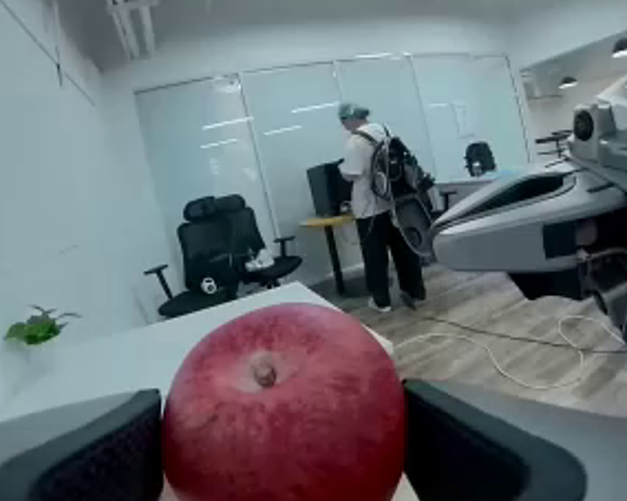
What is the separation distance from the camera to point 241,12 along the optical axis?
2944 mm

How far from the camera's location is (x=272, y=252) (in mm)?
3427

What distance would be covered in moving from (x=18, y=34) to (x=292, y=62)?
2.736m

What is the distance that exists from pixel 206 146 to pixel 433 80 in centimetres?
299.4

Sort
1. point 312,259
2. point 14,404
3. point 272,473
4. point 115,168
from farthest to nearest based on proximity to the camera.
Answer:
point 312,259 > point 115,168 > point 14,404 > point 272,473

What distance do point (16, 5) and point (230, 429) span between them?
6.263 ft

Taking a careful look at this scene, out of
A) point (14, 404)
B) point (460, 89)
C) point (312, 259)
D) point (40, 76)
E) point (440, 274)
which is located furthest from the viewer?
point (460, 89)

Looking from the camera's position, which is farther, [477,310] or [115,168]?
[115,168]

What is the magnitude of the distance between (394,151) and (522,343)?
59.80 inches

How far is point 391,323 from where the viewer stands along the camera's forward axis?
92.03 inches

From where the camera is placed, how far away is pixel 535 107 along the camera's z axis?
4712 millimetres

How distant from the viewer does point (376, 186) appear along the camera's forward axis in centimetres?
244.3

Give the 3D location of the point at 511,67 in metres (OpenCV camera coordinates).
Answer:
(3.155, -2.805, 4.449)

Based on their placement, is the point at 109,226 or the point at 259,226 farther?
the point at 259,226

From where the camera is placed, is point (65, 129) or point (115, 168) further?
point (115, 168)

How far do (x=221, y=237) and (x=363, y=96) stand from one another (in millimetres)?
2307

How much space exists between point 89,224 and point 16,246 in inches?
34.38

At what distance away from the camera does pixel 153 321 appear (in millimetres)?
2717

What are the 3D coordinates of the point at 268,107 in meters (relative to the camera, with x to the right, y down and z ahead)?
(-0.451, -1.489, 3.231)

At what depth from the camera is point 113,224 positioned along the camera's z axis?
2.197 metres

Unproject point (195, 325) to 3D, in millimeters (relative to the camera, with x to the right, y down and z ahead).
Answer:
(-374, 245, 1011)

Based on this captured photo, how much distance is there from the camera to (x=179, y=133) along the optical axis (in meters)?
2.971

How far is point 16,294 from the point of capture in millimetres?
808
